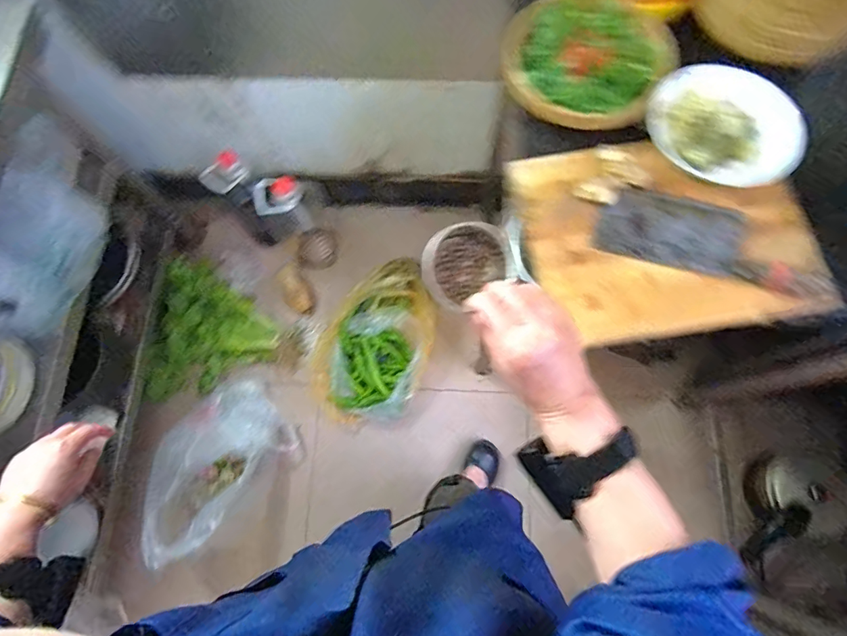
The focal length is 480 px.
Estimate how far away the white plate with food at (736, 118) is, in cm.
64.3
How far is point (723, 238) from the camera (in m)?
0.615
